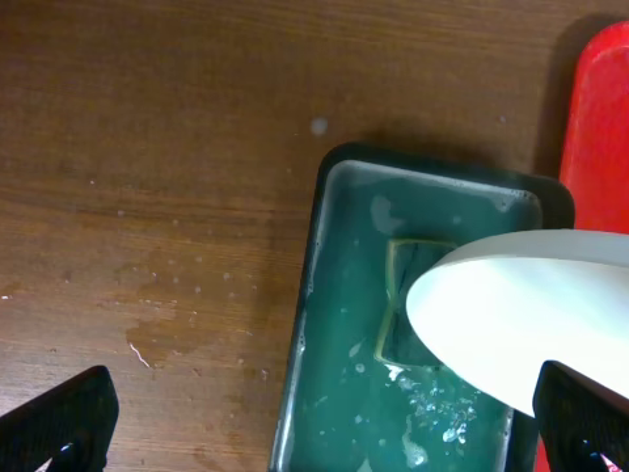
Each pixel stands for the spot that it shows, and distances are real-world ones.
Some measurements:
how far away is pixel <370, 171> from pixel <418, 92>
Around 8.0 centimeters
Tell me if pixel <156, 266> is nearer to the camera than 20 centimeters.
No
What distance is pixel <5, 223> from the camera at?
Around 34.1 centimeters
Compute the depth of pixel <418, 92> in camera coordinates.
Around 34.7 centimeters
